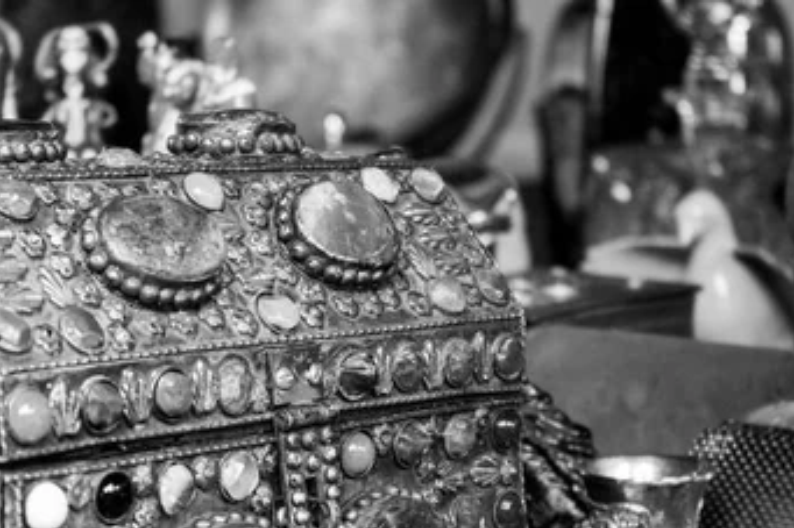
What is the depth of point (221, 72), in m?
1.45
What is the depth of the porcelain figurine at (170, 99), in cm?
147.7
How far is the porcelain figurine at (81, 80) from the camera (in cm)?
148.0
